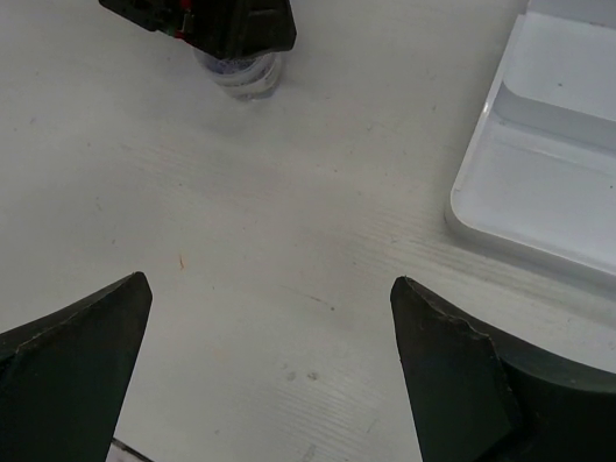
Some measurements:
Estimate the real-world distance between the spot at (596, 2) and the tray located at (568, 170). Measure in meters.
Answer:
Around 0.10 metres.
I'd like the distance from the camera to the spot at (374, 102). Measure in meters.
Answer:
Around 0.34 metres.
Is the spot at (50, 197) less than 0.2 metres out from the lens?
Answer:
No.
distance from camera to the tray located at (568, 170), in meters?
Answer:
Around 0.30 metres.
How much is the distance from the spot at (235, 328) to the spot at (50, 197), in meters?
Answer:
Around 0.20 metres.
Checking: how far is the spot at (235, 328) from my camera right now, in meters?
Answer:
Around 0.33 metres.
